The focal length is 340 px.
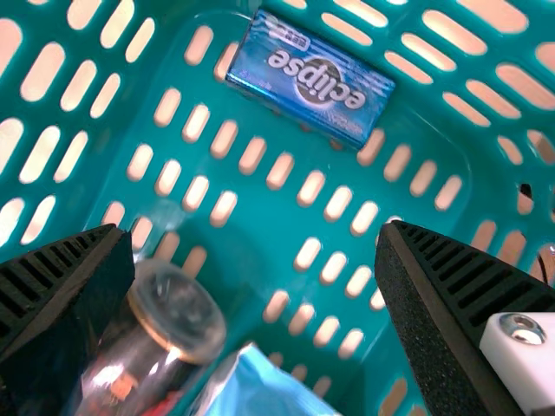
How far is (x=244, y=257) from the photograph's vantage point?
19.9 cm

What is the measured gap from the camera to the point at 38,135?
0.131 metres

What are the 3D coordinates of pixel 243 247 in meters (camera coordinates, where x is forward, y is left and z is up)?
(0.198, 0.020, -0.026)

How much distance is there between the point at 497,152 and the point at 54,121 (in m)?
0.203

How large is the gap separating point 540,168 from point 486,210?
3.7 centimetres

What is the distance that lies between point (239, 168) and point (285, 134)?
0.105ft

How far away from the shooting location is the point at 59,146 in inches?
5.67

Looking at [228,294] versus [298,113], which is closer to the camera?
[298,113]

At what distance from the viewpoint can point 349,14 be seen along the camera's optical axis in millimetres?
141

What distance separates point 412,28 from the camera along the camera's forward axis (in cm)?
13.1

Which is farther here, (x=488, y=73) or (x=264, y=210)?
(x=264, y=210)

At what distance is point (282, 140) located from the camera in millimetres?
189

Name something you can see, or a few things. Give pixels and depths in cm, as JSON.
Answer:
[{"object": "small blue tin", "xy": [310, 80], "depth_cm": 16.3}]

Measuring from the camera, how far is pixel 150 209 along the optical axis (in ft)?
0.634

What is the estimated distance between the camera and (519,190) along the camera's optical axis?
0.165 m

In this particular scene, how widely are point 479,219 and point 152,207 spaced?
0.183 metres

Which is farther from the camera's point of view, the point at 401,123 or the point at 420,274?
the point at 401,123

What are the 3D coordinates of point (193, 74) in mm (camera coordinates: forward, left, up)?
(182, 45, 70)
